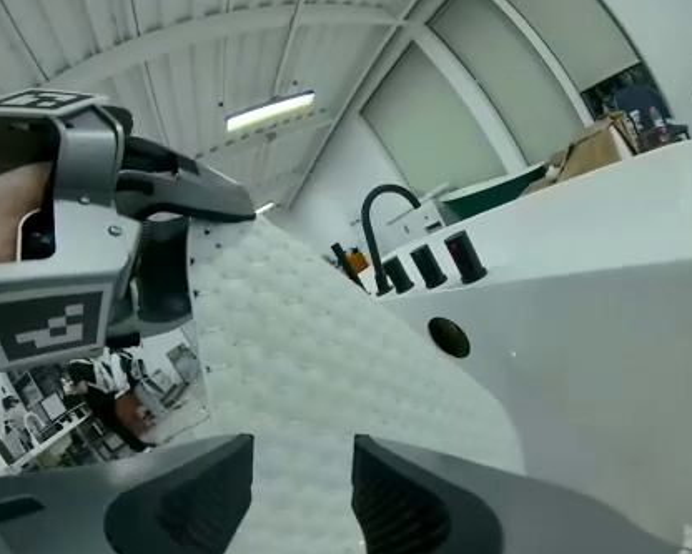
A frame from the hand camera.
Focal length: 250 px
The spot at [167, 340] or the spot at [248, 95], which one's closer?
the spot at [248, 95]
Determine whether the spot at [175, 378] is positioned at a distance of less than 2.3m from the camera. True or false?
false
Tell me the distance from the viewpoint to the spot at [531, 262].
0.38m
Compute the norm of the vector from the spot at [188, 428] to the spot at [147, 413].
1.94m
